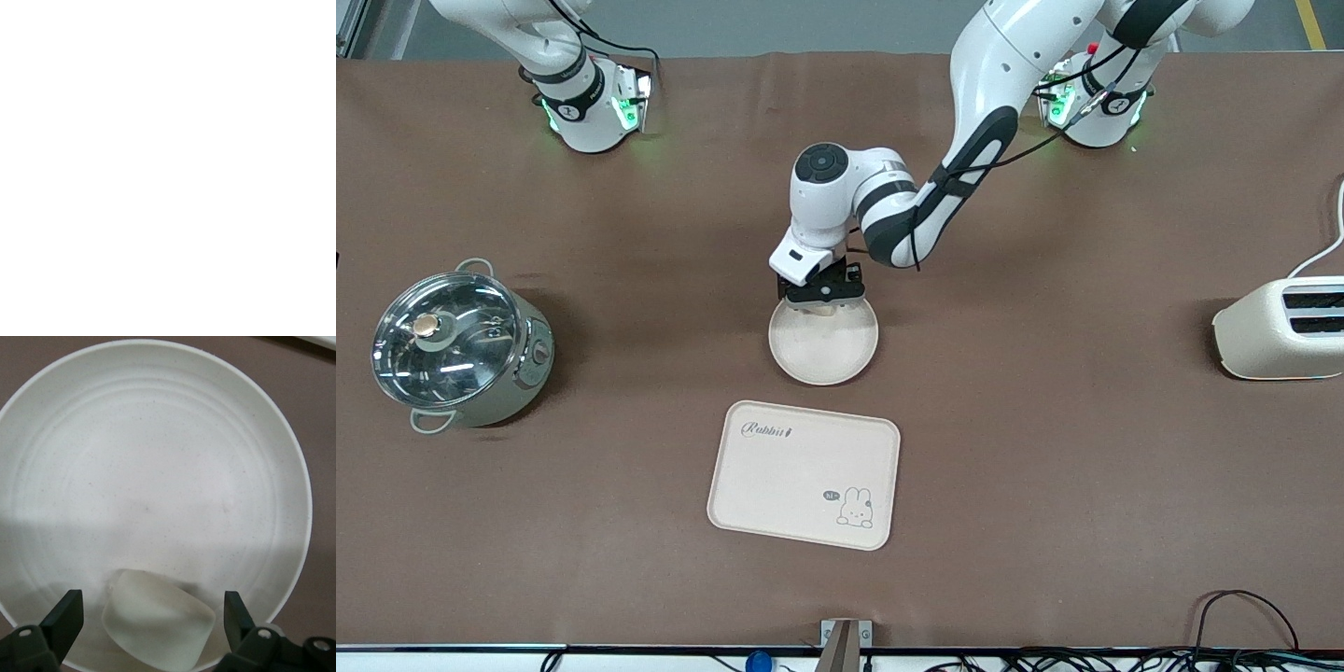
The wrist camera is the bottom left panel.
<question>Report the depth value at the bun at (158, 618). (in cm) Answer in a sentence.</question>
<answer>The camera is 14.3 cm from the bun at (158, 618).</answer>
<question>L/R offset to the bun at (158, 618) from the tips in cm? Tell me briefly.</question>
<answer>For the bun at (158, 618): 0.4 cm to the right.</answer>
